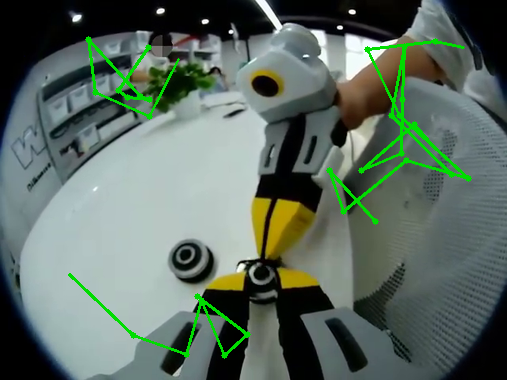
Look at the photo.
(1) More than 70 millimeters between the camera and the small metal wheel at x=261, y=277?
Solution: Yes.
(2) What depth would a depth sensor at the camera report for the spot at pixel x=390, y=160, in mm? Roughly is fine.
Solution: 158 millimeters.
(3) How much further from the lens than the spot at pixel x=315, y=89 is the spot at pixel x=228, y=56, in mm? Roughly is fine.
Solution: 3319 millimeters.
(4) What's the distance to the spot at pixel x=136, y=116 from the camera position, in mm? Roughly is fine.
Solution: 1845 millimeters.
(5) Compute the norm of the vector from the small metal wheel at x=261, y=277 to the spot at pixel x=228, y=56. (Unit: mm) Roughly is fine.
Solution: 5140 millimeters.
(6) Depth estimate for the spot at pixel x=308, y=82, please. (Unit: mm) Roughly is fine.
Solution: 101 millimeters.
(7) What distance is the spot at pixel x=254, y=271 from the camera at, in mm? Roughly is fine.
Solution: 123 millimeters.
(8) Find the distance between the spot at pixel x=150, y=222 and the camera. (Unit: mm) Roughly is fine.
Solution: 198 millimeters.
